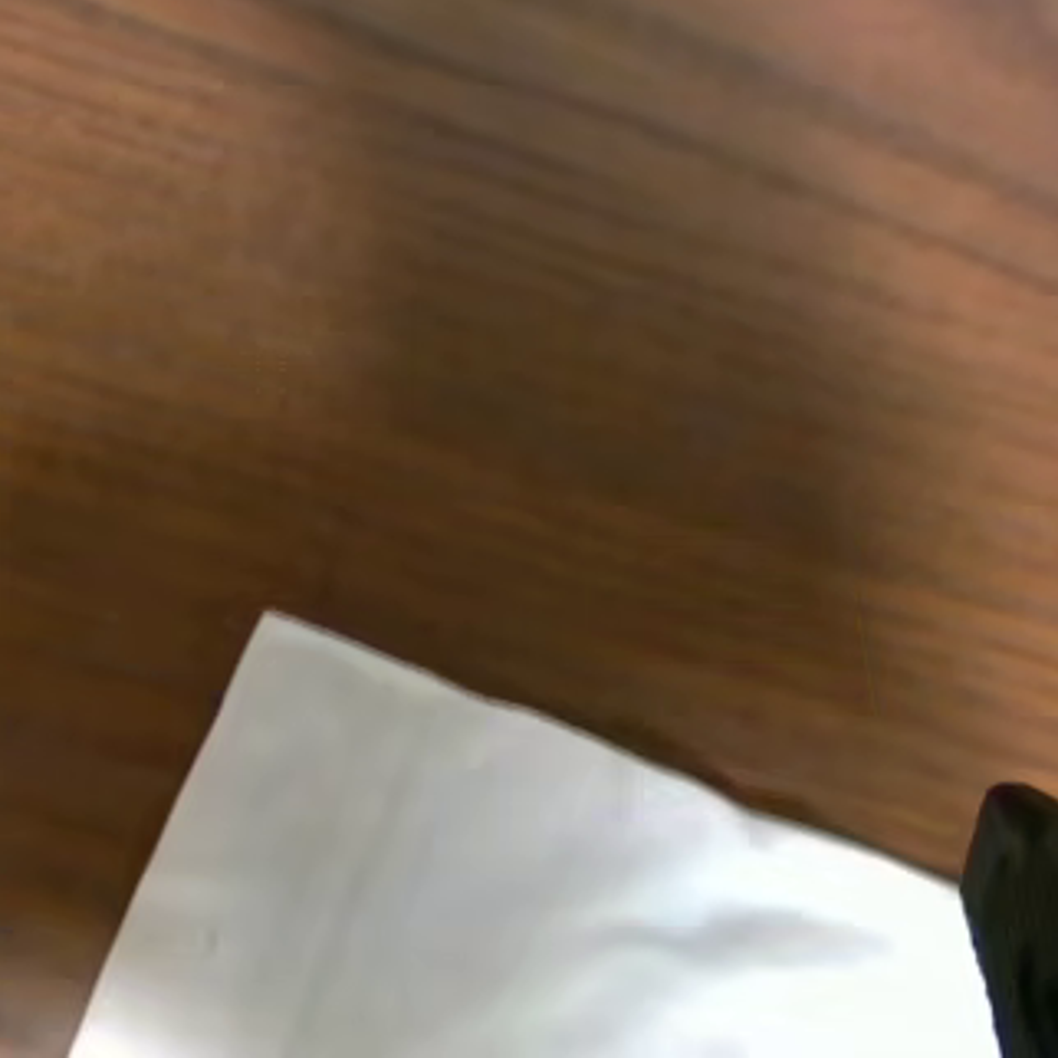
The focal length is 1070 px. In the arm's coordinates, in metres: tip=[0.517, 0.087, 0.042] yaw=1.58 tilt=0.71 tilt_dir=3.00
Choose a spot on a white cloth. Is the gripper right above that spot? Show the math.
White cloth: pixel (445, 888)
Spot straight below the gripper: (387, 810)
Error right in the image ≈ 0.008 m
Error up in the image ≈ -0.010 m
Image right, in the arm's axes = (cos(yaw), sin(yaw)) = (cos(1.58), sin(1.58)) = (-0.009, 1.000)
Image up, in the arm's axes = (-sin(yaw), cos(yaw)) = (-1.000, -0.009)
Move = error right × image right + error up × image up = 0.008 × (-0.009, 1.000) + (-0.010) × (-1.000, -0.009) = (0.010, 0.008) m
Target = tip + move = (0.517, 0.087) + (0.010, 0.008) = (0.527, 0.095) m
Distance to move = √(0.010² + 0.008²) = 0.013 m
Lined up (within 0.02 m)? 0.013 < 0.02, so yes
